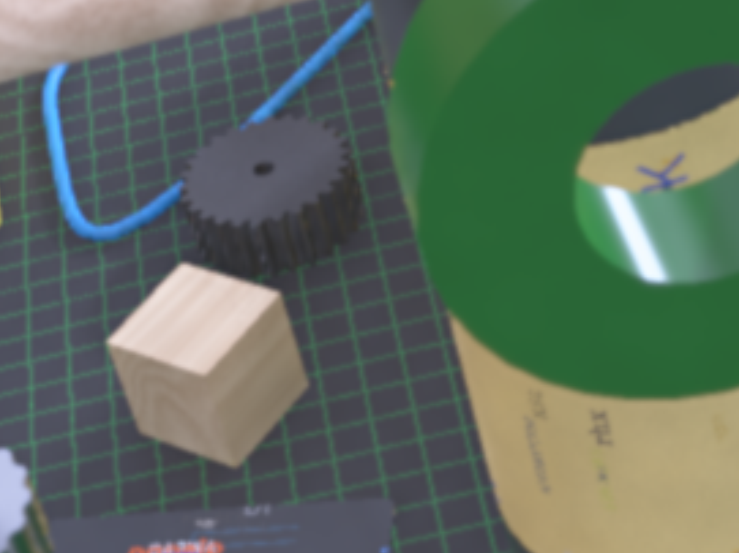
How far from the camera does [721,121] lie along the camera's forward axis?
0.41m

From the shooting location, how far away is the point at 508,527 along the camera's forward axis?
0.51 metres

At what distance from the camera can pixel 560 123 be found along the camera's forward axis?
0.948 ft

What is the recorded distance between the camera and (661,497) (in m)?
0.46
